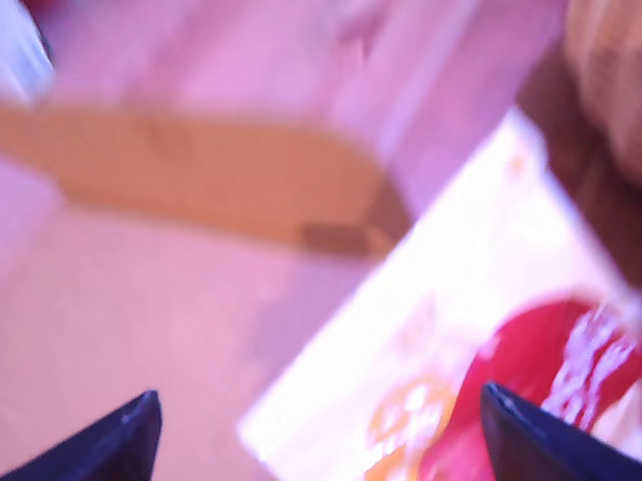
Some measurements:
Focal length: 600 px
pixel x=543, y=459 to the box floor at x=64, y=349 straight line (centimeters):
25.9
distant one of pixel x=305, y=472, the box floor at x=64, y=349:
box floor at x=64, y=349
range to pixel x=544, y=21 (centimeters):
36.5
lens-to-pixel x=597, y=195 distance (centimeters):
29.9
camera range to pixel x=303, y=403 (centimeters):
16.5
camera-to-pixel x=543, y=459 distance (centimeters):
10.3
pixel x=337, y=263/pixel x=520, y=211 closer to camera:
pixel x=520, y=211
